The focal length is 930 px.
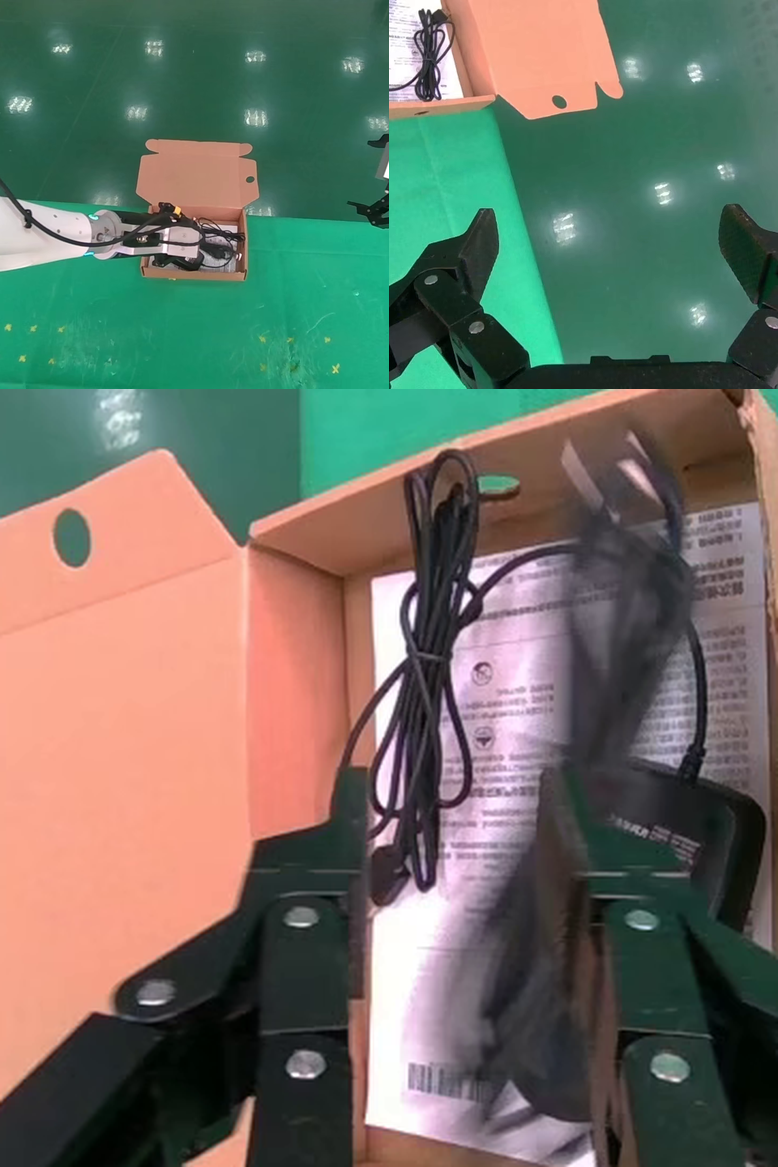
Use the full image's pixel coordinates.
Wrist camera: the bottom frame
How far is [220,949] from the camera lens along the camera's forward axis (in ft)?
0.378

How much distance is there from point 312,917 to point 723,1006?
5.2 centimetres

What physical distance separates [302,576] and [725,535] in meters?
0.151

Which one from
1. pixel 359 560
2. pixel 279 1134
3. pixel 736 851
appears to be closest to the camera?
pixel 279 1134

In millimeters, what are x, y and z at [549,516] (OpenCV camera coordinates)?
(52, -84, 297)

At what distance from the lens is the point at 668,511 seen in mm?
243

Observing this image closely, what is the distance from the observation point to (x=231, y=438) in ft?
1.293

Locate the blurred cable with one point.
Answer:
(608, 666)

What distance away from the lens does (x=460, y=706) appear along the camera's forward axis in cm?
31.6

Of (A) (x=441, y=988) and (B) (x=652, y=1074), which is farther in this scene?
(A) (x=441, y=988)

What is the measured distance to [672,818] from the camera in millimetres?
254

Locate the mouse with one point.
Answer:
(678,849)

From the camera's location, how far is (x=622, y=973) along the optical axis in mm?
109

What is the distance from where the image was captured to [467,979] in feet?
1.012

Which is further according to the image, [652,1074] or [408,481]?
[408,481]

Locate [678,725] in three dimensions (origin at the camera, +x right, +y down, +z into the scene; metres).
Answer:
(0.084, -0.015, 0.270)

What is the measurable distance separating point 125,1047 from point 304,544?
0.253 meters

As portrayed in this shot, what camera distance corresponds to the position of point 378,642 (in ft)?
1.113
